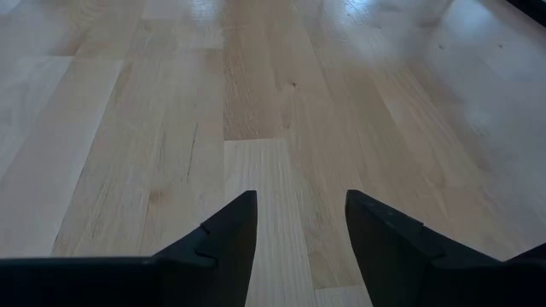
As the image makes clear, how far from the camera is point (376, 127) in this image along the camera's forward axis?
21.2cm

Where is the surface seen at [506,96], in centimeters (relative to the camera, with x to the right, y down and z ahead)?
(21.0, -5.3, 24.9)

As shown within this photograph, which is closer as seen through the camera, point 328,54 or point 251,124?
point 251,124

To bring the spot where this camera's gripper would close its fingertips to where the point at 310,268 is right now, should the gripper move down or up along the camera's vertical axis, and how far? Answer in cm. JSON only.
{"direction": "down", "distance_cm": 4.0}

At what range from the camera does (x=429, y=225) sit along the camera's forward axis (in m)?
0.163

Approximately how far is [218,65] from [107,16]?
5.78 inches

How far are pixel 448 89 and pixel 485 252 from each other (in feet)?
0.504

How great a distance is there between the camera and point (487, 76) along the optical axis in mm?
268

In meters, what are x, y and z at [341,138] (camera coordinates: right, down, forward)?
(0.049, -0.012, 0.202)

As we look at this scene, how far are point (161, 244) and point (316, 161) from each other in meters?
0.106

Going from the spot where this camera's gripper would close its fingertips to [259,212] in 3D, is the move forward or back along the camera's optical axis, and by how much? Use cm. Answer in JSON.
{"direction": "forward", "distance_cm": 5.2}

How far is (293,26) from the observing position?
11.82 inches

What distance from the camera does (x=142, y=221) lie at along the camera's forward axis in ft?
0.498

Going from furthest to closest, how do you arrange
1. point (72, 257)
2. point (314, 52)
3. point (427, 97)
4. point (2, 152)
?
point (314, 52)
point (427, 97)
point (2, 152)
point (72, 257)

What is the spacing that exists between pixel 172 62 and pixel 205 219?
0.514 feet

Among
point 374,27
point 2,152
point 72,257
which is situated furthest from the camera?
point 374,27

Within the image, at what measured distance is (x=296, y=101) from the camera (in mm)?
224

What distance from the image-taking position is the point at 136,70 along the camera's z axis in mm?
235

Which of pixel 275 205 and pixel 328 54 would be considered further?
pixel 328 54

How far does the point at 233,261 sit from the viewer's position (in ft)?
0.228

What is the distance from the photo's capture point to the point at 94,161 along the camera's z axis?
0.572ft

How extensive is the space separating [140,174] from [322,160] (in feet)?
0.384

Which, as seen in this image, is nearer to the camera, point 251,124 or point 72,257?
point 72,257

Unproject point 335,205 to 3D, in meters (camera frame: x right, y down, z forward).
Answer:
(0.037, 0.031, 0.167)

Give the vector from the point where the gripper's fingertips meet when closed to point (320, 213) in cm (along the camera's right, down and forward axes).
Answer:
(1.6, 1.6, 5.4)

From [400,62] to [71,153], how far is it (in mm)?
286

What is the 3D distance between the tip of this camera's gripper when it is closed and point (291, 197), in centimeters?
6.0
